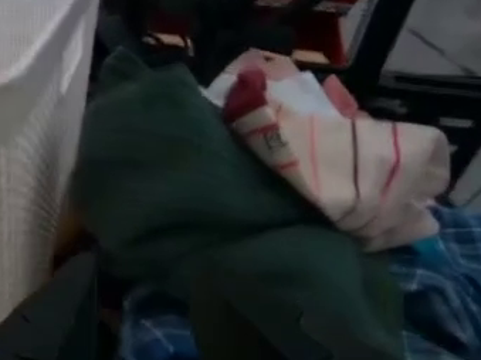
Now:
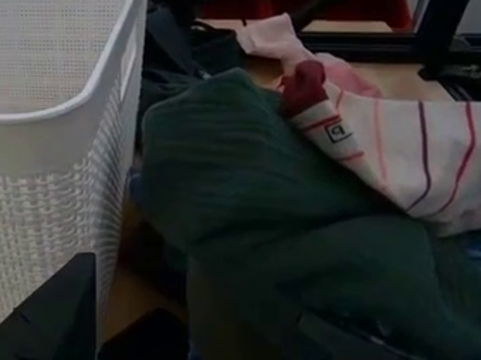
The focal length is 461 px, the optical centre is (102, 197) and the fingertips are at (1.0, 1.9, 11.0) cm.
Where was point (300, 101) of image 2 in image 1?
[241, 106]
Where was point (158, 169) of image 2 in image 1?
[96, 163]
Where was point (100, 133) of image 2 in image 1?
[33, 121]
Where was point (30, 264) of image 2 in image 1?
out of view
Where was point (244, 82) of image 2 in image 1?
[186, 81]
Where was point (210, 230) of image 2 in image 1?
[148, 231]
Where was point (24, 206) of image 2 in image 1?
out of view
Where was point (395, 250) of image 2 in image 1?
[323, 260]
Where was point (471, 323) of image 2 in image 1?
[391, 336]
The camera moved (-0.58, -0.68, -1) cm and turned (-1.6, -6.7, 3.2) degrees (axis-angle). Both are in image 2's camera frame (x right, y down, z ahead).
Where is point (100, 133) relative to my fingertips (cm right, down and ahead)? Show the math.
Match in image 1: (33, 121)
Lens distortion: small
Corrected for the turn = (33, 121) rotated by (1.6, 6.7, -3.2) degrees = (83, 111)
Shift in y = 111 - 133 = -22 px
Pixels from centre = 111 - 197 = -86 px
Depth = (focal length * move down - pixels from centre * move ahead) / shift = (461 * (-0.68) - (-86) * (-1)) / (-22) = (-313.48 - 86) / (-22) = -399.48 / (-22) = 18.2 cm
Right of the camera = (x - centre x) * depth / focal length = (100 - 102) * 18.2 / 461 = -0.1 cm
Down from the camera = (y - centre y) * depth / focal length = (133 - 197) * 18.2 / 461 = -2.5 cm
From the fingertips = (right, down, depth) - fingertips = (-0.1, -2.5, 18.2) - (1.0, 1.9, 11.0) = (-1.1, -4.4, 7.2) cm
Between the fingers? no
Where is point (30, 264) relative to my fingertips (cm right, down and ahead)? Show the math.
Match in image 1: out of view, so can't triangulate
Depth ~ 19.6 cm
Right of the camera = (x - centre x) * depth / focal length = (30 - 102) * 19.6 / 461 = -3.1 cm
Down from the camera = (y - centre y) * depth / focal length = (264 - 197) * 19.6 / 461 = 2.8 cm
From the fingertips = (right, down, depth) - fingertips = (-3.1, 2.8, 19.6) - (1.0, 1.9, 11.0) = (-4.1, 0.9, 8.6) cm
Between the fingers? no
